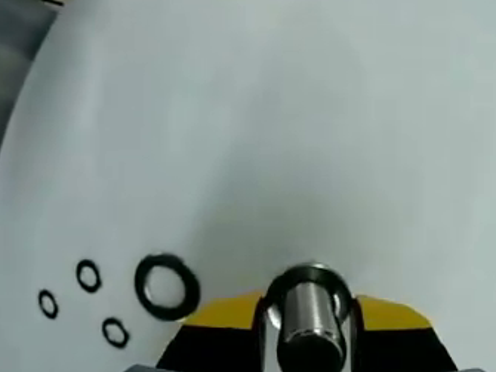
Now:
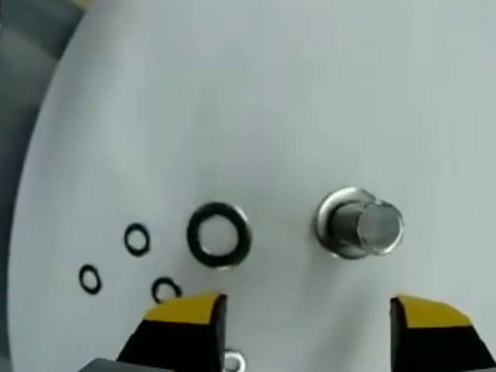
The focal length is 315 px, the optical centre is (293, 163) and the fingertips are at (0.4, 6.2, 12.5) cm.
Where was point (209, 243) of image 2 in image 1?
[155, 294]
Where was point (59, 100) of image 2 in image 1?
[26, 113]
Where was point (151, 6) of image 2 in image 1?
[120, 14]
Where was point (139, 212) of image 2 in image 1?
[92, 249]
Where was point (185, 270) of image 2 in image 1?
[133, 315]
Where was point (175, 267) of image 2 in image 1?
[124, 310]
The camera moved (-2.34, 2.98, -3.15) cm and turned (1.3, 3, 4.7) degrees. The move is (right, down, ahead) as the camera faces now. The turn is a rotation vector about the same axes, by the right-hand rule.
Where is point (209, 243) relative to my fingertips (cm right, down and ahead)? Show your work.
In image 1: (155, 294)
Lens distortion: too large to triangulate
Estimated depth: about 16.2 cm
Right of the camera: about -4.5 cm
Down from the camera: about 4.3 cm
From the fingertips = (right, down, depth) - fingertips = (-4.5, 4.3, 16.2) - (0.4, 6.2, 12.5) = (-4.9, -1.9, 3.7) cm
Would closing now pinch that exact spot? no
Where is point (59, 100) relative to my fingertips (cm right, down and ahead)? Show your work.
In image 1: (26, 113)
Lens distortion: too large to triangulate
Estimated depth: about 17.5 cm
Right of the camera: about -16.6 cm
Down from the camera: about -4.5 cm
From the fingertips = (right, down, depth) - fingertips = (-16.6, -4.5, 17.5) - (0.4, 6.2, 12.5) = (-17.0, -10.7, 5.0) cm
Would closing now pinch that exact spot? no
